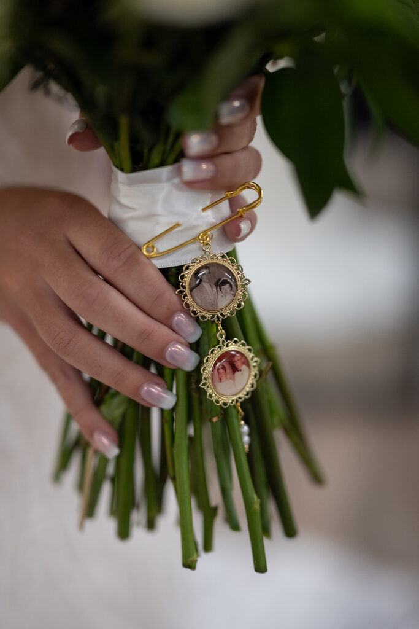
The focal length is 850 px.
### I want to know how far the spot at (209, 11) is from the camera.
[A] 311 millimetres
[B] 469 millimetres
A

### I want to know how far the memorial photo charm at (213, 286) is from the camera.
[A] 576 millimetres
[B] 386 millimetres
B

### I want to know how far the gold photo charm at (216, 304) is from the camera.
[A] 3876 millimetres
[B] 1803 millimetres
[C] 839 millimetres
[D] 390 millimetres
D

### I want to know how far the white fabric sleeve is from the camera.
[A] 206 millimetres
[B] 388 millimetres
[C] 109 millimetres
B

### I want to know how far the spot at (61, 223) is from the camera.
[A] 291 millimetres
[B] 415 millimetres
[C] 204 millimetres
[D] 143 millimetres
B

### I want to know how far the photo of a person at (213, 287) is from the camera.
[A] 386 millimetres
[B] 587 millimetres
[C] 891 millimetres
A

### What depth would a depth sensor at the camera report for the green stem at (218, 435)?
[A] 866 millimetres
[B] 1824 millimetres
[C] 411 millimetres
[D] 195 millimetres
C

